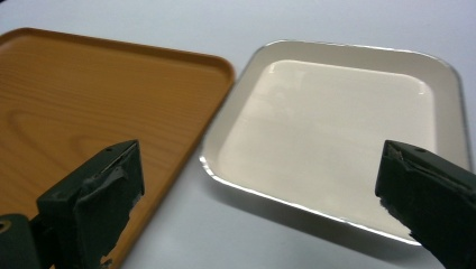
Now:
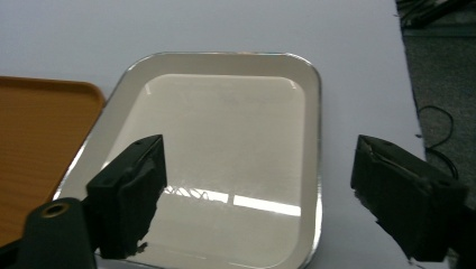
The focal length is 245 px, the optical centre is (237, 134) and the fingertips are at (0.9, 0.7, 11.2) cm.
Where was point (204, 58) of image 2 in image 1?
[330, 48]
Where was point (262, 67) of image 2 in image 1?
[386, 63]
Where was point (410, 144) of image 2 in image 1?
out of view
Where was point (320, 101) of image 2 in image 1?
[462, 102]
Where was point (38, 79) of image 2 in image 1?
[175, 49]
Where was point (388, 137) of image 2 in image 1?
out of view
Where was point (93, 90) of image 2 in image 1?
[225, 64]
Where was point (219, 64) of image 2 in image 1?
[342, 55]
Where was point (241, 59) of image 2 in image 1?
[365, 53]
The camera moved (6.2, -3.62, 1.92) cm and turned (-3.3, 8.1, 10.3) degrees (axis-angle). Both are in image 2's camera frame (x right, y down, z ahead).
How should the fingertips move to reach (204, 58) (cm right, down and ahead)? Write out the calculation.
Match in image 1: (330, 48)
Lens distortion: small
With the camera's turn undone = (330, 48) rotated by (3.3, -8.1, -10.3) degrees = (276, 23)
Disparity in x = 276 - 204 = 72 px
Pixels from centre = 276 - 237 = 39 px
Depth = (focal length · move right - pixels from centre · move ahead) / disparity = (245 · 6.2 - 39 · 1.92) / 72 = (1519 - 74.88) / 72 = 1444.12 / 72 = 20.1 cm
Right of the camera = (x - centre x) · depth / focal length = (204 - 237) · 20.1 / 245 = -2.7 cm
Down from the camera = (y - centre y) · depth / focal length = (58 - 134) · 20.1 / 245 = -6.2 cm
Offset = (right, down, depth) - fingertips = (-2.7, -6.2, 20.1) - (0.9, 0.7, 11.2) = (-3.6, -6.9, 8.9) cm
Between the fingers? no
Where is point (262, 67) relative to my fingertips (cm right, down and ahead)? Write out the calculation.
Match in image 1: (386, 63)
Lens distortion: small
With the camera's turn undone = (386, 63) rotated by (3.3, -8.1, -10.3) degrees = (330, 31)
Disparity in x = 330 - 262 = 68 px
Pixels from centre = 330 - 237 = 93 px
Depth = (focal length · move right - pixels from centre · move ahead) / disparity = (245 · 6.2 - 93 · 1.92) / 68 = (1519 - 178.56) / 68 = 1340.44 / 68 = 19.7 cm
Right of the camera = (x - centre x) · depth / focal length = (262 - 237) · 19.7 / 245 = 2.0 cm
Down from the camera = (y - centre y) · depth / focal length = (67 - 134) · 19.7 / 245 = -5.4 cm
Offset = (right, down, depth) - fingertips = (2.0, -5.4, 19.7) - (0.9, 0.7, 11.2) = (1.1, -6.1, 8.5) cm
Between the fingers? no
